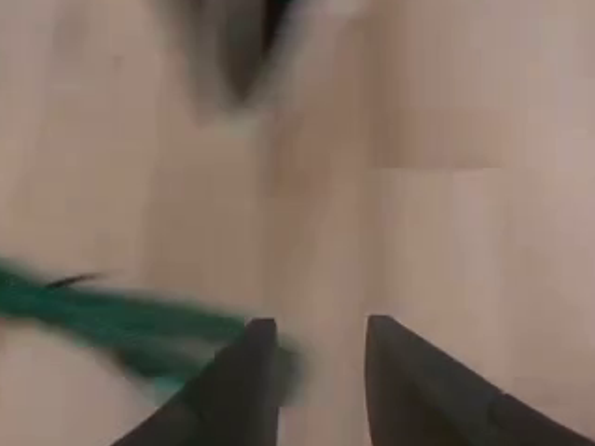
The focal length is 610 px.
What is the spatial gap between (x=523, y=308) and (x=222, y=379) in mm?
183

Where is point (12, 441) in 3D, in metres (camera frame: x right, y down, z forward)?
(-0.098, 0.075, 0.201)

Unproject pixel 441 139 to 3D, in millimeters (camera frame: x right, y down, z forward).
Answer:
(60, -35, 260)

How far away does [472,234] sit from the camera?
0.798 feet

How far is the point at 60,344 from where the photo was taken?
214 millimetres

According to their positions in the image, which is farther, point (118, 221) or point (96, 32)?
point (96, 32)

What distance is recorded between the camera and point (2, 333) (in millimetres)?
214

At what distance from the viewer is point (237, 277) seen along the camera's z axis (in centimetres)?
22.9

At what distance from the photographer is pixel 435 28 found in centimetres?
28.2

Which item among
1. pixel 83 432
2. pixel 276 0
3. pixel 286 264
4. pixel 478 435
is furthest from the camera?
pixel 286 264

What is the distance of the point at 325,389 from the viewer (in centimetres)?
21.5

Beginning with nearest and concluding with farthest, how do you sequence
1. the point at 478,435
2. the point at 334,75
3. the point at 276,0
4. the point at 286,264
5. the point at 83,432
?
the point at 478,435 < the point at 276,0 < the point at 83,432 < the point at 286,264 < the point at 334,75

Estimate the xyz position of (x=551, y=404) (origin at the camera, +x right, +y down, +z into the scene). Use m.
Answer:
(0.091, 0.065, 0.220)

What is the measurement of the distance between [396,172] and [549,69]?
0.299ft

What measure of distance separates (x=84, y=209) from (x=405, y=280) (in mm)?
128

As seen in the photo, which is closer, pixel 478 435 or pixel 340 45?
pixel 478 435

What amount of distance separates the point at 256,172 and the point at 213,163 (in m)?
0.018

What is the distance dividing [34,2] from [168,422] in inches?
10.35

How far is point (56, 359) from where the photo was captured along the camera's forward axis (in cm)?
21.2

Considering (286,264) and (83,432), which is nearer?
(83,432)

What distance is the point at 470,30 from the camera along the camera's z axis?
0.283 metres

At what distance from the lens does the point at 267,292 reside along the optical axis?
0.747 feet

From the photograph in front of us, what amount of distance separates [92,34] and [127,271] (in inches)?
4.48
